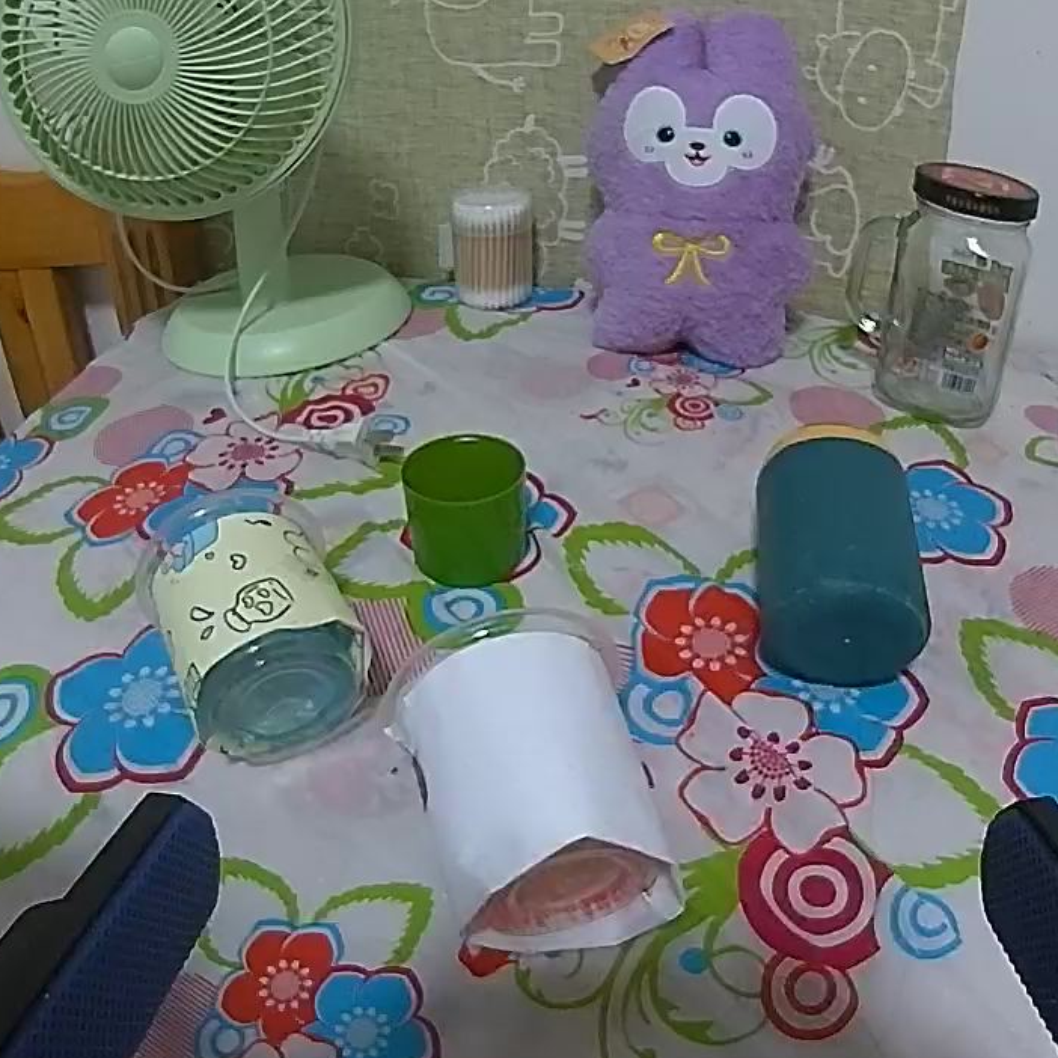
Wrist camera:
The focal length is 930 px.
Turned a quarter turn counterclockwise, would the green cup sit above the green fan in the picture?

yes

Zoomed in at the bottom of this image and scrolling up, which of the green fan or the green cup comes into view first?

the green cup

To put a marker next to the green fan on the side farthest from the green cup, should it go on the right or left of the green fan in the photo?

left

